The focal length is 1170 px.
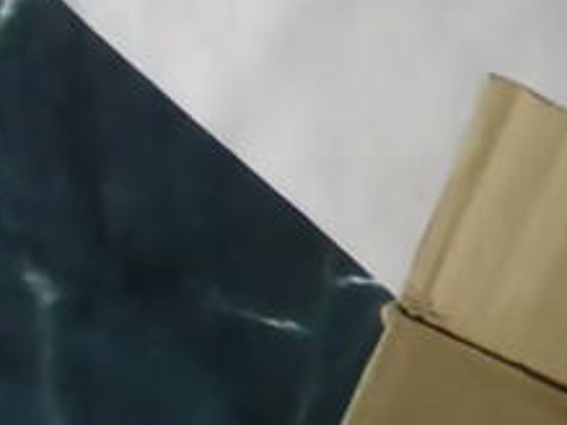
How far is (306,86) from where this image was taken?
402 millimetres

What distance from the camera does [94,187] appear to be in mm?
409

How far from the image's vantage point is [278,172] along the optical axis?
15.79 inches

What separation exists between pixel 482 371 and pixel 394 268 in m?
0.151

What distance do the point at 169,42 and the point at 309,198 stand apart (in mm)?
71

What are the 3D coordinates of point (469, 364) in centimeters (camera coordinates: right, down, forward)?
(3.9, 3.2, 24.3)

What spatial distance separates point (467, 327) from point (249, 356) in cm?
16.0

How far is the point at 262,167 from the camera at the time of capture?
402 millimetres

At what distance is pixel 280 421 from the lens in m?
0.393

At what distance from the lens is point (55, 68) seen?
416 mm

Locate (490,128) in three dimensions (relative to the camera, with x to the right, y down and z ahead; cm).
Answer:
(4.1, -1.7, 23.3)

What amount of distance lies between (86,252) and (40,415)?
0.185 feet

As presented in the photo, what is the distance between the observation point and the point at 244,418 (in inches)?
15.53

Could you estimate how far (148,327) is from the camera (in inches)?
15.82

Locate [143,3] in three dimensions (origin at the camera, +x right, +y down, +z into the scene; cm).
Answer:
(-4.6, -7.0, 41.4)

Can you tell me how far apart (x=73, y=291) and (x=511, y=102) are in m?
0.216

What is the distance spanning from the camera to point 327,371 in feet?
1.287
